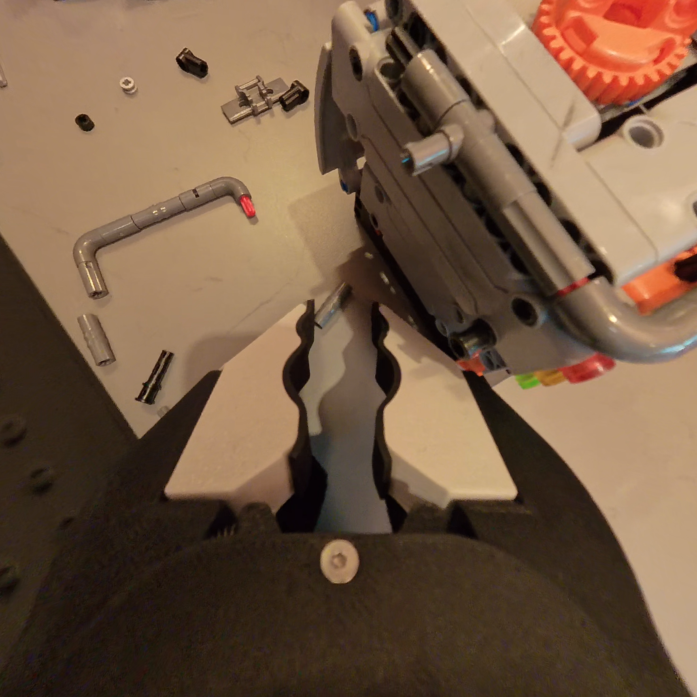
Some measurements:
lens-to-surface at (x=624, y=434) distance:
149 mm
nearest pick (the surface at (x=156, y=3), the surface at (x=446, y=298)):
the surface at (x=446, y=298)
measured depth of the surface at (x=553, y=581):
53 mm
est. distance the surface at (x=411, y=211) to the surface at (x=446, y=298):
31 mm
spatial distance the surface at (x=177, y=249) to the surface at (x=156, y=3):
164 mm
larger camera distance the surface at (x=406, y=184) or the surface at (x=177, y=249):
the surface at (x=177, y=249)
